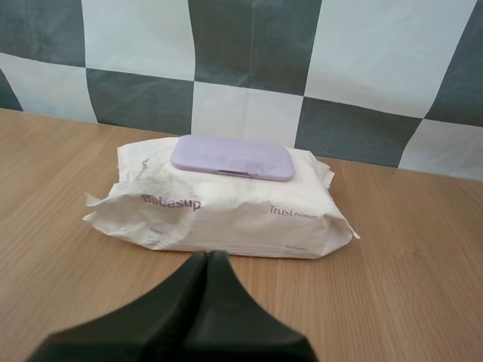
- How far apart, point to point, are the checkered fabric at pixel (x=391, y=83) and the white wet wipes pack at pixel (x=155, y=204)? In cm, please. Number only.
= 32
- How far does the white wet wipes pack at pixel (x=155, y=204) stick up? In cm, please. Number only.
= 7
